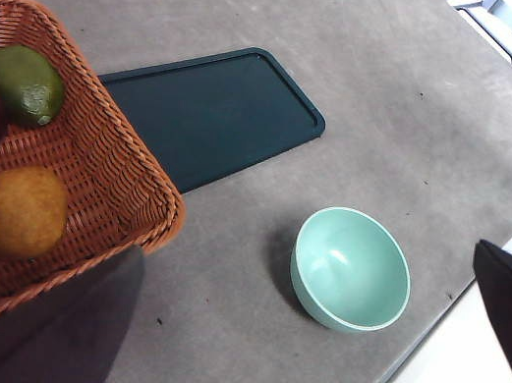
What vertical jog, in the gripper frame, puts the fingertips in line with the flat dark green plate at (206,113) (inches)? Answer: 2.9in down
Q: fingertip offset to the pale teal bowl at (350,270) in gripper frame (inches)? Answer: 1.5in to the right; 8.3in down; 11.2in forward
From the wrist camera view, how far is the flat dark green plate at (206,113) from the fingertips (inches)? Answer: 16.6in
